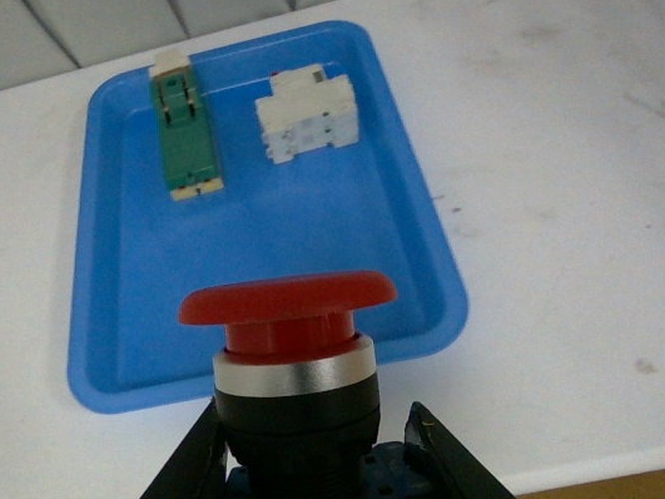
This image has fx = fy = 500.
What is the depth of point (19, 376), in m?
0.378
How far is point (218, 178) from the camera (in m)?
0.415
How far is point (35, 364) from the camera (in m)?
0.381
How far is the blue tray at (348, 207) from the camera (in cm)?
38.2
